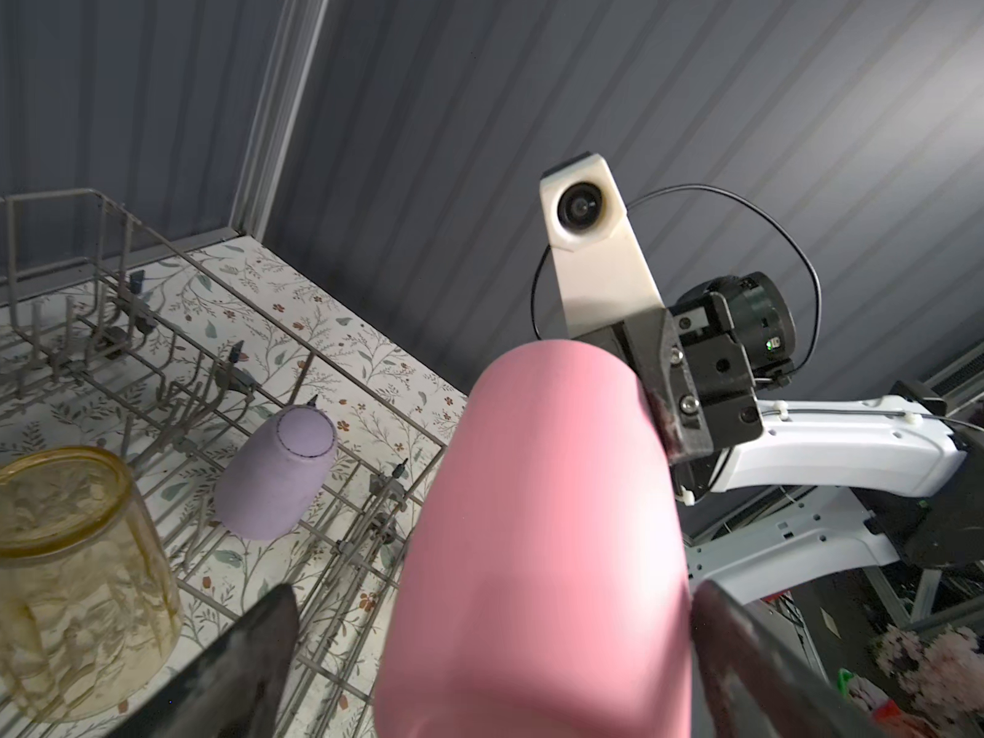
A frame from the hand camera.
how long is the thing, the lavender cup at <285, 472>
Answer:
I'd say 4.8 inches.
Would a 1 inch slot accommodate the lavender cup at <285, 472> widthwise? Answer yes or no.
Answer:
no
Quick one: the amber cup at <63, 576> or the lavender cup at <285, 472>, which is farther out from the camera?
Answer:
The lavender cup is deeper.
